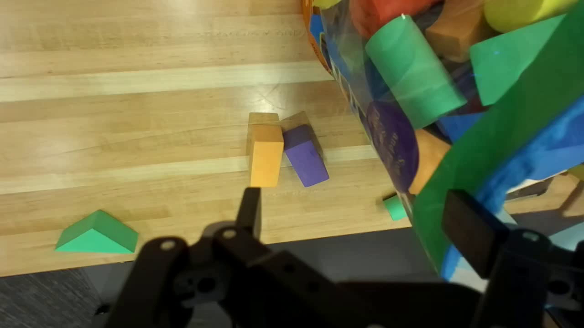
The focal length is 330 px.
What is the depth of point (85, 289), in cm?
242.2
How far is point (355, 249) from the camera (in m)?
2.270
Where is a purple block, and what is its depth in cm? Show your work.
Pixel: (306, 157)
Endpoints: (293, 127), (316, 184)
Apparent size = √((316 - 293)² + (184 - 127)²) = 61 px
Actual size ≈ 8.3 cm
Distance = focal length · actual size / apparent size = 330 · 8.3 / 61 = 44.9 cm
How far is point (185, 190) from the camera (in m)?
0.480
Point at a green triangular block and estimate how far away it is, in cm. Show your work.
Pixel: (96, 233)
Endpoints: (96, 252), (98, 210)
Apparent size = √((98 - 96)² + (252 - 210)²) = 42 px
Actual size ≈ 6.1 cm
Distance = focal length · actual size / apparent size = 330 · 6.1 / 42 = 47.9 cm
